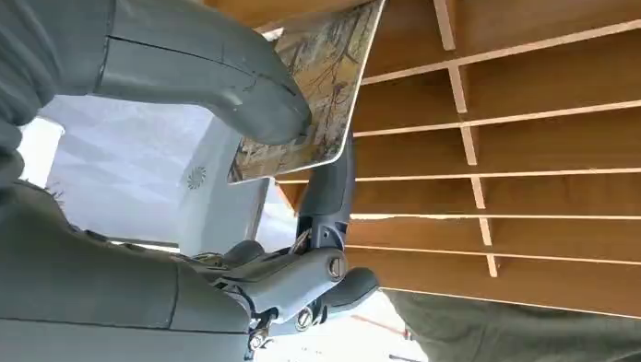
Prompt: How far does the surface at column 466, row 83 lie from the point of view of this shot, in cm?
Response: 15.2 cm

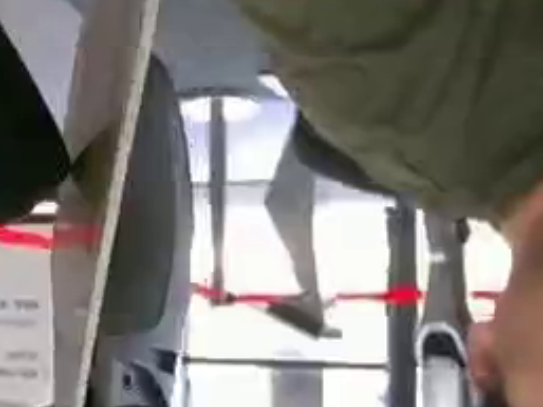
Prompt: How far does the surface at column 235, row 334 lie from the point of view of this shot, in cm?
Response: 504.6 cm

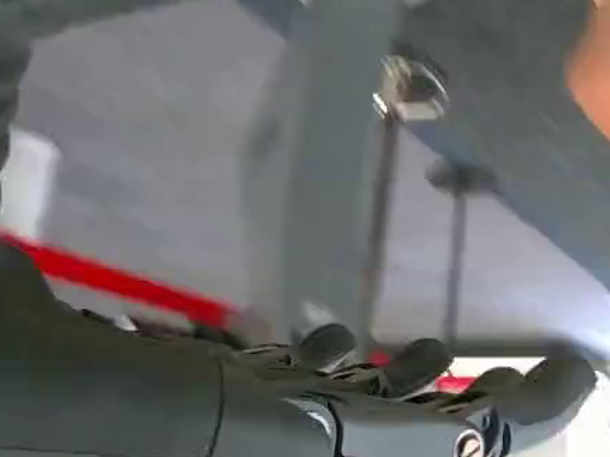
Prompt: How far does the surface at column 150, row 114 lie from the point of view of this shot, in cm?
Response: 234.2 cm

